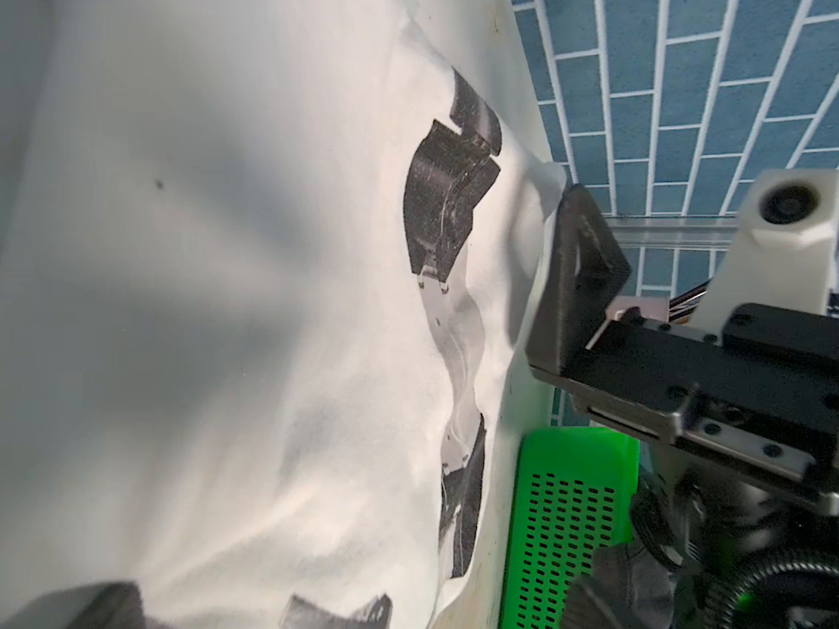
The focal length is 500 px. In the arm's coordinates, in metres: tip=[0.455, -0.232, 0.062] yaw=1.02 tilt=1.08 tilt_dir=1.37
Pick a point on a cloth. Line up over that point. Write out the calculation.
Cloth: pixel (310, 165)
Spot straight below the gripper: (161, 527)
Offset right in the image ≈ 0.029 m
Offset up in the image ≈ 0.079 m
Image right, in the arm's axes = (cos(yaw), sin(yaw)) = (cos(1.02), sin(1.02)) = (0.523, 0.852)
Image up, in the arm's axes = (-sin(yaw), cos(yaw)) = (-0.852, 0.523)
Move = offset right · image right + offset up · image up = 0.029 · (0.523, 0.852) + 0.079 · (-0.852, 0.523) = (-0.052, 0.066) m
New position = tip + move = (0.455, -0.232) + (-0.052, 0.066) = (0.403, -0.166) m
Length of the move = √((-0.052)² + 0.066²) = 0.084 m
Lined up already (within 0.02 m)? 0.084 ≥ 0.02, so no
